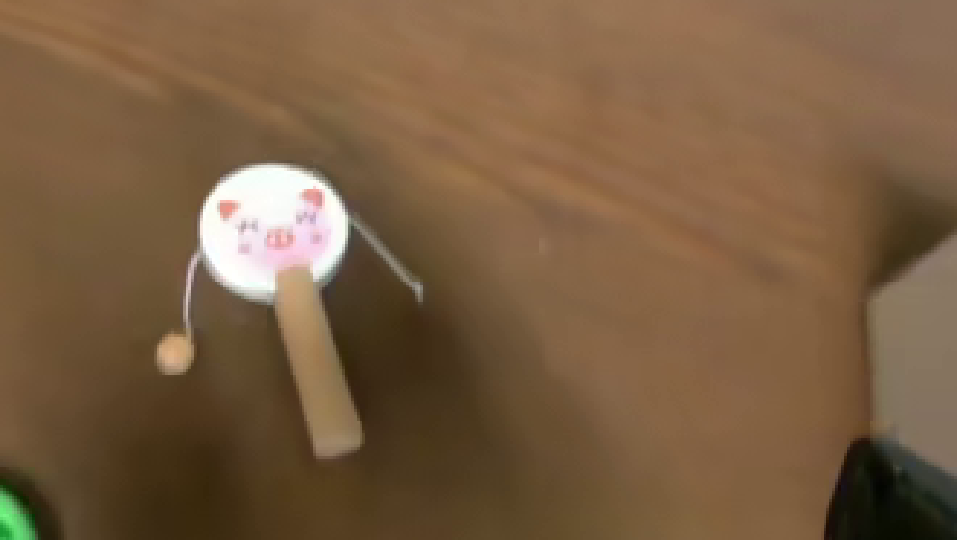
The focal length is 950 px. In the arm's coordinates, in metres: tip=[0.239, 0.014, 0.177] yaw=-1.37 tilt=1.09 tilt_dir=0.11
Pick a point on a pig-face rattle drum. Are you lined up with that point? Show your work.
Pig-face rattle drum: pixel (279, 222)
Spot straight below the gripper: below the picture
Offset right in the picture ≈ 0.004 m
Offset up in the picture ≈ 0.140 m
Picture right, in the arm's axes = (cos(yaw), sin(yaw)) = (cos(-1.37), sin(-1.37)) = (0.199, -0.980)
Picture up, in the arm's axes = (-sin(yaw), cos(yaw)) = (0.980, 0.199)
Move = offset right × picture right + offset up × picture up = 0.004 × (0.199, -0.980) + 0.140 × (0.980, 0.199) = (0.138, 0.024) m
Target = tip + move = (0.239, 0.014) + (0.138, 0.024) = (0.377, 0.038) m
Distance to move = √(0.138² + 0.024²) = 0.140 m
Lined up (within 0.02 m)? 0.140 ≥ 0.02, so no
